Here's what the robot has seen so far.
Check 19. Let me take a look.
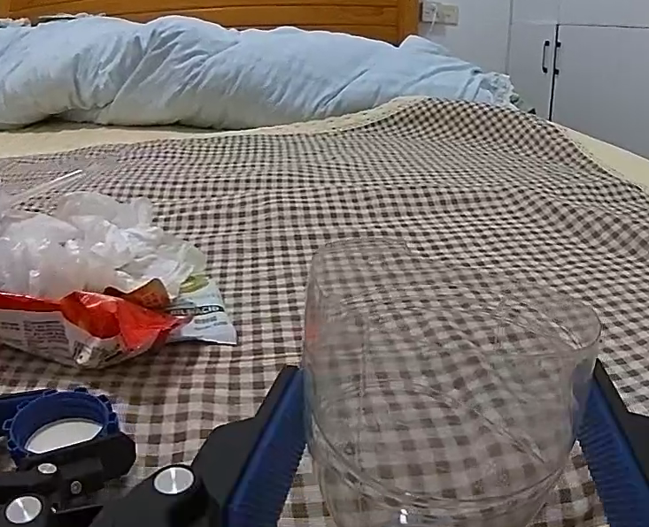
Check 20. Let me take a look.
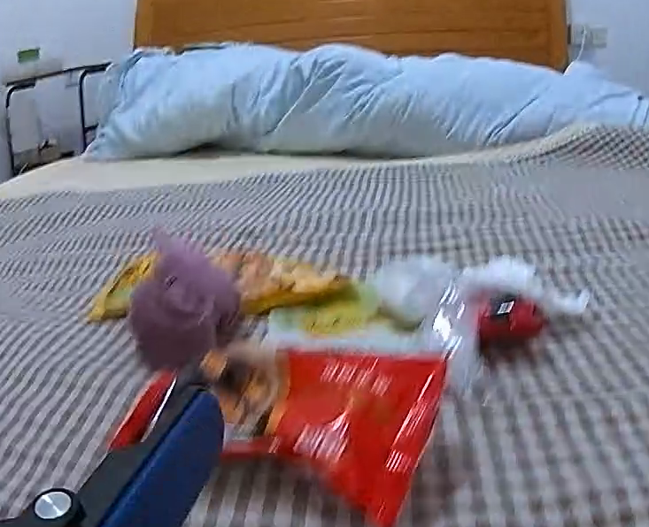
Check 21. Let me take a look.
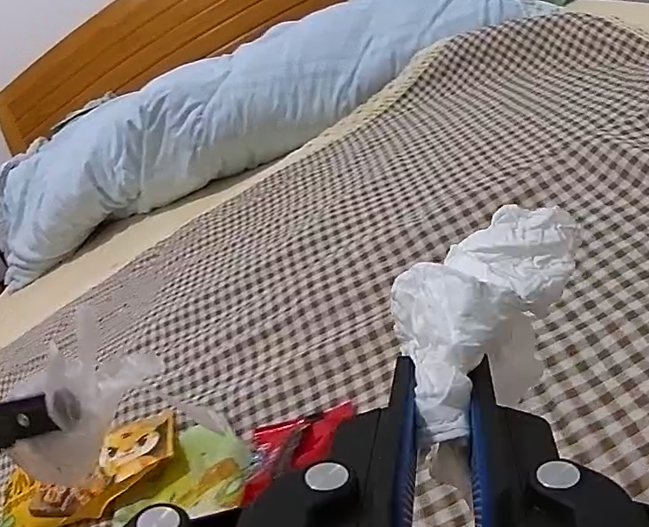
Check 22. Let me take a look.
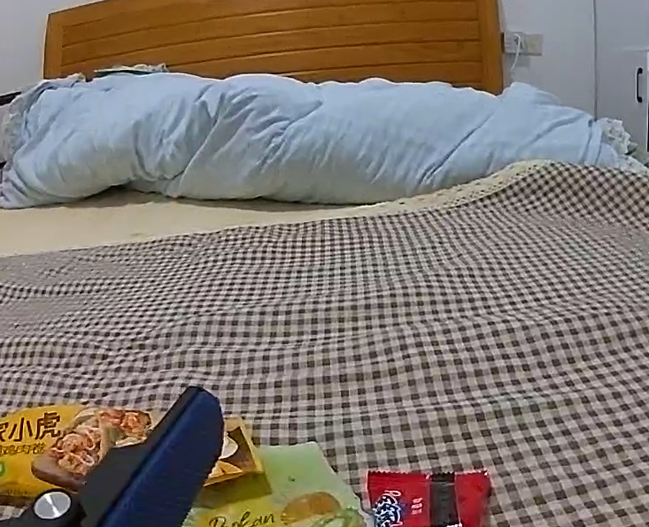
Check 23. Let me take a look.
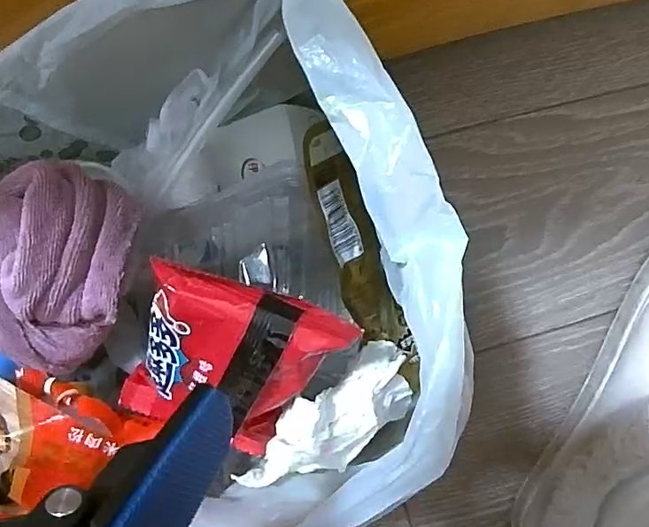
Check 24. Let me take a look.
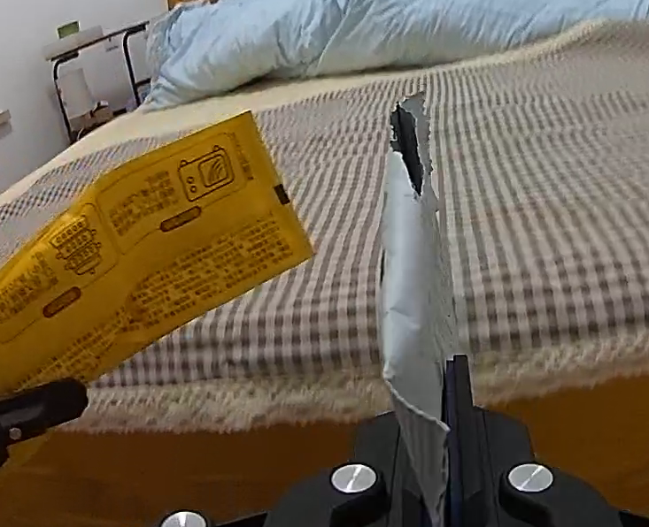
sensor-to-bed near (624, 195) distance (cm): 39.1
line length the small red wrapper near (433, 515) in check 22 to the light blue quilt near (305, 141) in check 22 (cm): 73.9
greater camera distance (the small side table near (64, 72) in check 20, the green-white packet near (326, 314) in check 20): small side table
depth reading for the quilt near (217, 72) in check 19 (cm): 99.9
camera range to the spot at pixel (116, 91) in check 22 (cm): 122.8
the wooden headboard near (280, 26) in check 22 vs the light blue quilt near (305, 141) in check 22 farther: wooden headboard
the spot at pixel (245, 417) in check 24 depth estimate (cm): 36.3
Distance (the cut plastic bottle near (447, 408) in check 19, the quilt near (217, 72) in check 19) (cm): 101.0
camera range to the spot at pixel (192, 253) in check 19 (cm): 39.0
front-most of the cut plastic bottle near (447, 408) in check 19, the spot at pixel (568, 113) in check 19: cut plastic bottle near (447, 408) in check 19
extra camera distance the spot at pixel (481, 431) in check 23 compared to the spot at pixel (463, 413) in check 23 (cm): 17.2
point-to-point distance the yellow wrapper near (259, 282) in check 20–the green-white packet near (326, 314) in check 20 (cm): 5.9
